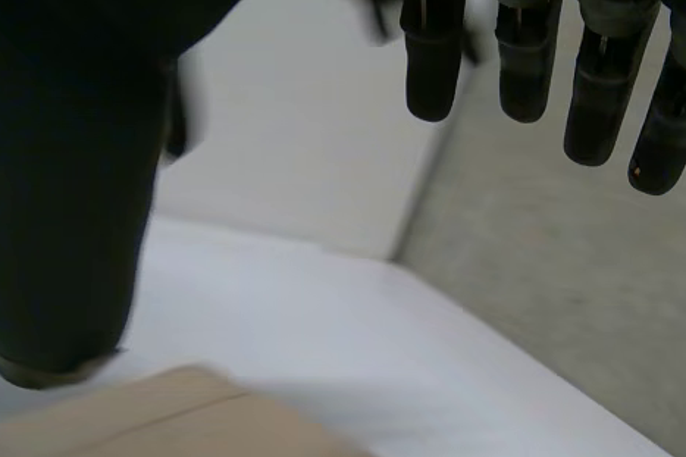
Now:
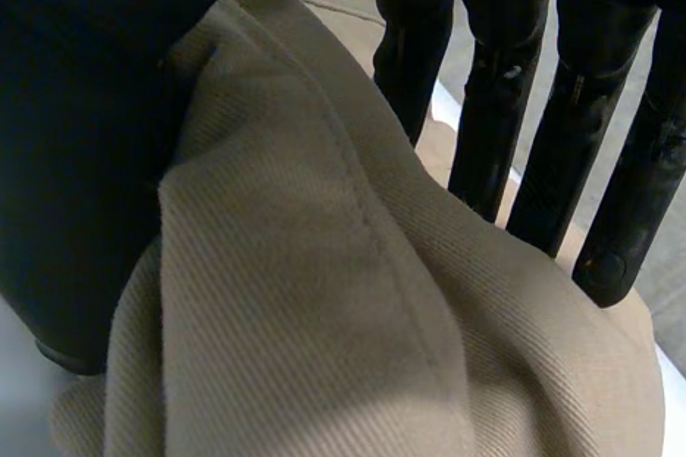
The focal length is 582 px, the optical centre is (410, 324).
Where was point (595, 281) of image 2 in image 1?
on the gripper
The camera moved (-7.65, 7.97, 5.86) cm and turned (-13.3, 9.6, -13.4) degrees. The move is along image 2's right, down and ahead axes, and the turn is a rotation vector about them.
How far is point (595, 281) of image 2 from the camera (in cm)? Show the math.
Same point in image 1: it moves with the camera, so can't triangulate
Estimated depth ≈ 11.7 cm
